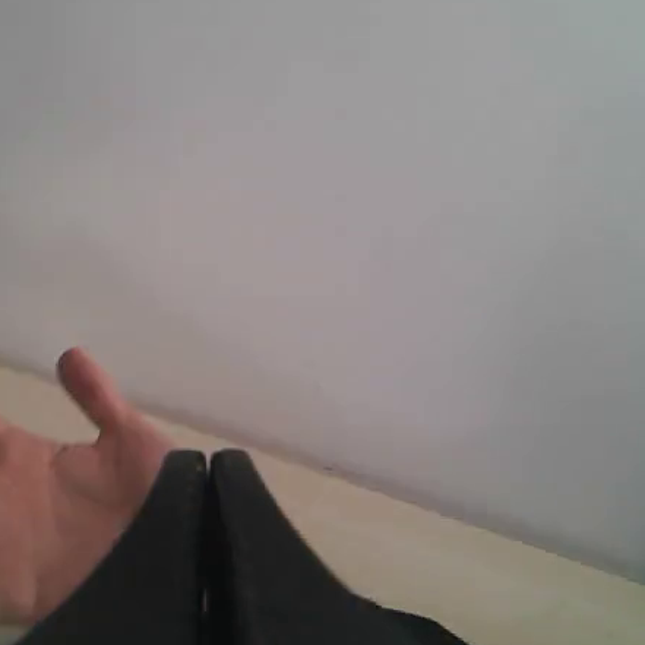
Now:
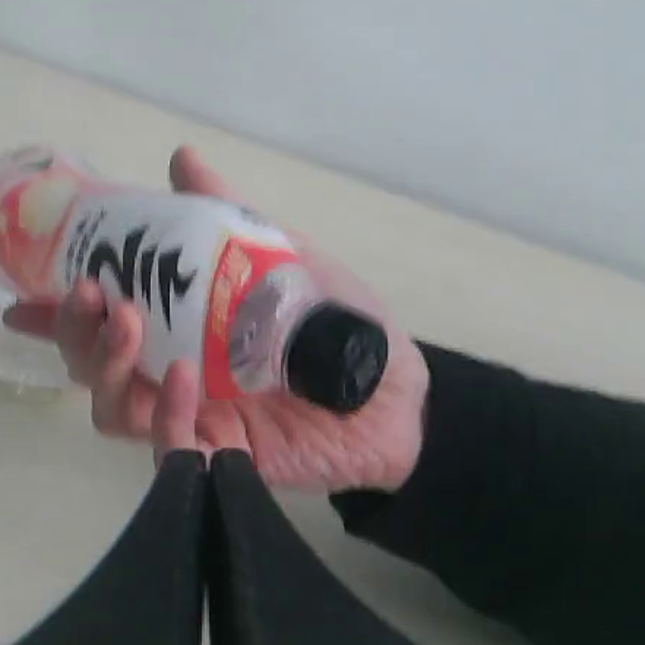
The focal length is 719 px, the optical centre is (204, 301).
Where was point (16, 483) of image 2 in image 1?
out of view
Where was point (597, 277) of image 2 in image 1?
[347, 497]
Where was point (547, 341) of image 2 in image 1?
hidden
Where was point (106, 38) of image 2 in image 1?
out of view
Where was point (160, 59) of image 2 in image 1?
out of view
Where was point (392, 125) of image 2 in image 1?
[158, 356]
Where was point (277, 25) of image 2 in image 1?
[43, 265]
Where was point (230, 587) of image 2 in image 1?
on the gripper
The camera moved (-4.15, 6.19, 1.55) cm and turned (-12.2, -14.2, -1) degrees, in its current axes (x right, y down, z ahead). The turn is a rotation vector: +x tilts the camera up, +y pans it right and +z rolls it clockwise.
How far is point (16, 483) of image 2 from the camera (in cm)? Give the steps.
In image 1: out of view, so can't triangulate
Estimated depth ≈ 38.7 cm
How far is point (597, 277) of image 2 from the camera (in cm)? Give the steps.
In image 1: (347, 497)
Lens distortion: small
With the camera's turn undone = (347, 497) rotated by (12.2, 14.2, 1) degrees = (535, 352)
Parallax in y = 352 - 277 = 75 px
Pixels from centre = 352 - 301 = 51 px
Depth = (focal length × move down - pixels from centre × move ahead) / parallax = (719 × 6.19 - 51 × 1.55) / 75 = (4450.61 - 79.05) / 75 = 4371.56 / 75 = 58.3 cm
